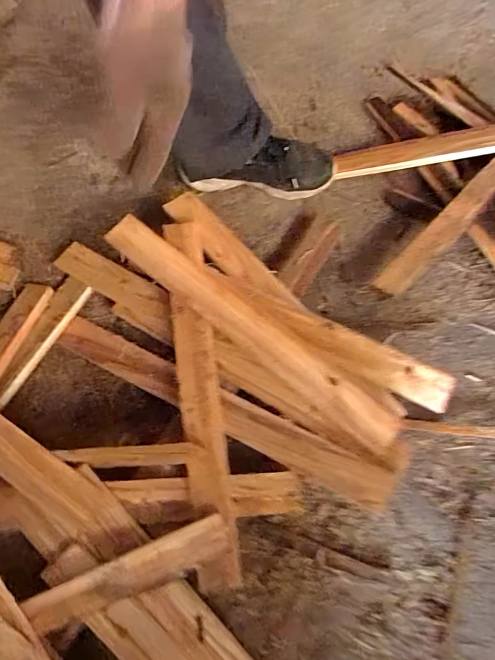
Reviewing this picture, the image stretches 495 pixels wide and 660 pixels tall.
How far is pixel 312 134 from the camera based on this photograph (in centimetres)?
83.2

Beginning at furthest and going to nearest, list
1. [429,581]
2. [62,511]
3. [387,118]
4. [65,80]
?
1. [65,80]
2. [387,118]
3. [429,581]
4. [62,511]

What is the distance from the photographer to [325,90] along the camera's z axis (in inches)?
34.28

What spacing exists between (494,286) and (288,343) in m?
0.348

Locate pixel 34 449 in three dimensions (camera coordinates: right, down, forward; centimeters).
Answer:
(-26.8, 15.0, 55.0)

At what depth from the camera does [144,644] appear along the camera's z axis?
0.528 m

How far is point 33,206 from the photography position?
80.8 cm

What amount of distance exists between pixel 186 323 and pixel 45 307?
0.857ft

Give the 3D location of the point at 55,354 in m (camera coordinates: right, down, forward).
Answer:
(-0.310, 0.039, 0.704)

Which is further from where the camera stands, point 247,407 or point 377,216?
point 377,216

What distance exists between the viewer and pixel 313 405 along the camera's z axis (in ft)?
1.911

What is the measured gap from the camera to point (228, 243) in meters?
0.682

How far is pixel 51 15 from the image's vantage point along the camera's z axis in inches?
37.58

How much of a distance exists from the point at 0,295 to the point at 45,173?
0.261 meters

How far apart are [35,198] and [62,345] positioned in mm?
307

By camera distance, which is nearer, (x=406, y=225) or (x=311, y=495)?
(x=311, y=495)

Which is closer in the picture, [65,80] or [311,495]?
[311,495]

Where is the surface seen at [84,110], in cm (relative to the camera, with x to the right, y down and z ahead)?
(-33.4, -44.9, 89.4)

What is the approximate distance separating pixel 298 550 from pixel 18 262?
0.652 m

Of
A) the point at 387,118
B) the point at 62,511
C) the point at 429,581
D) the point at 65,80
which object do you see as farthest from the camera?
the point at 65,80

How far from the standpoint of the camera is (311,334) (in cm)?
62.6

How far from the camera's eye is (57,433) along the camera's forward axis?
2.171 feet

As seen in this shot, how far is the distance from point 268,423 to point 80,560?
0.287m
